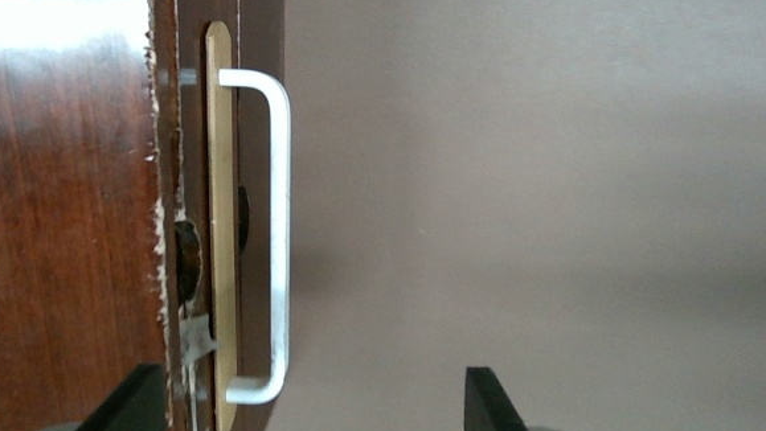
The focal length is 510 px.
Operator: how far in front of the tool tip is the drawer at (x=222, y=230), along the approach
Robot: 0.085 m
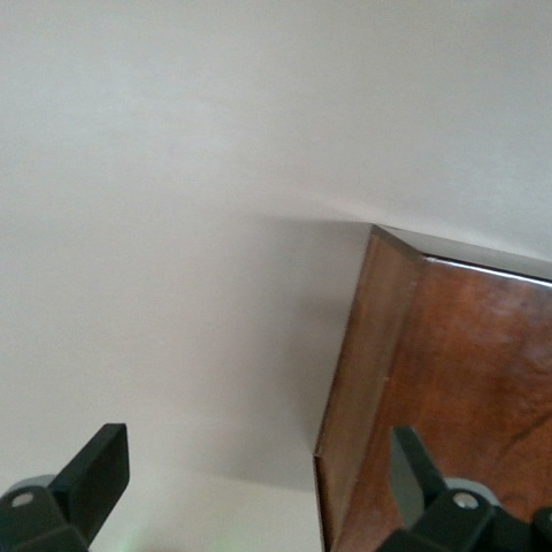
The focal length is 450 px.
Operator: how far in front of the tool tip is the wooden box at (x=503, y=404), along the approach
Robot: 0.226 m
